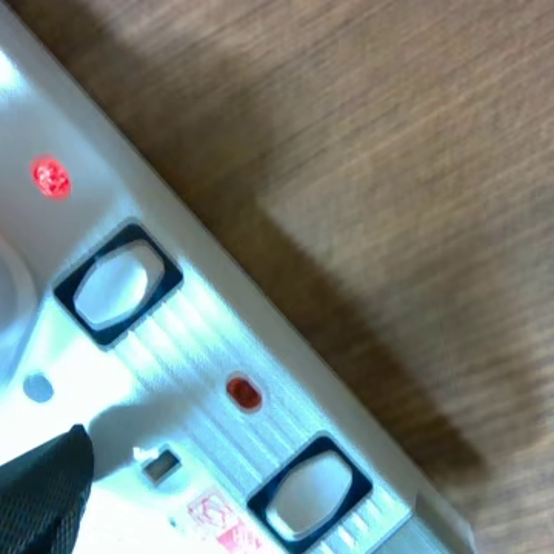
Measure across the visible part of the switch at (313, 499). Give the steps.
True size ≈ 1.2 cm
Edges: (287, 473), (332, 518)
Size in pixels = √((332 − 287)² + (518 − 473)²) = 64 px
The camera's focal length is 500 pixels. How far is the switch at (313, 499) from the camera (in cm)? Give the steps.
Distance = focal length × true size ÷ size in pixels = 500 × 1.2 ÷ 64 = 9.4 cm
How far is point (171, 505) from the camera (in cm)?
9.7
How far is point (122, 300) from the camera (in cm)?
9.3
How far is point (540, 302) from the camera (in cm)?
10.2
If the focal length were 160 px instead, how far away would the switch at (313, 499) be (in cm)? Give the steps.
Distance = focal length × true size ÷ size in pixels = 160 × 1.2 ÷ 64 = 3.0 cm
